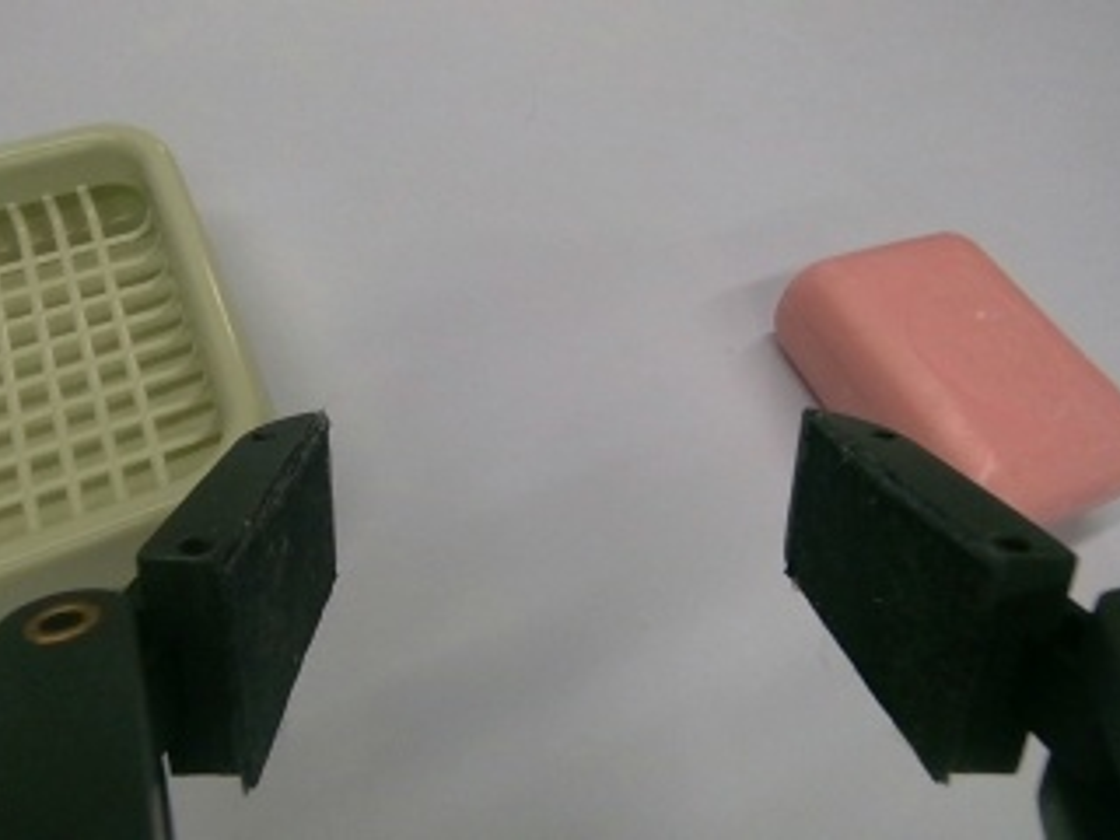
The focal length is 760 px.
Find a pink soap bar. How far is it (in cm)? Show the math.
Location: (922, 348)
Edges: (838, 261), (1080, 509)
Apparent span = √((1080 - 838)² + (509 - 261)²) = 347 px
True span ≈ 7.5 cm
Depth = focal length × true span / apparent span = 760 × 7.5 / 347 = 16.4 cm
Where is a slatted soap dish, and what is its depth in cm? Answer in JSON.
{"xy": [26, 390], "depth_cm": 17.0}
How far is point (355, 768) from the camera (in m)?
0.145
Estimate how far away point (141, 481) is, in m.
0.162
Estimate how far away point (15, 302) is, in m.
0.185
